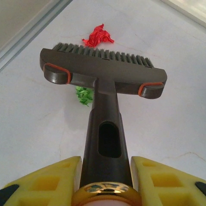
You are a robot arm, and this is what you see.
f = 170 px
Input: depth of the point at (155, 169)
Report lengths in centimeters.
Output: 7.5 cm
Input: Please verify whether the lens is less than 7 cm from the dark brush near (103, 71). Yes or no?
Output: no
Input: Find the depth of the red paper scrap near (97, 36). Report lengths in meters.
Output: 0.371 m
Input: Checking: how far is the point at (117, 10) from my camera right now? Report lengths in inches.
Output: 16.4 in
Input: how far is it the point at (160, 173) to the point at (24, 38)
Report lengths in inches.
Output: 15.3 in
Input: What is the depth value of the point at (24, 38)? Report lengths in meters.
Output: 0.363 m
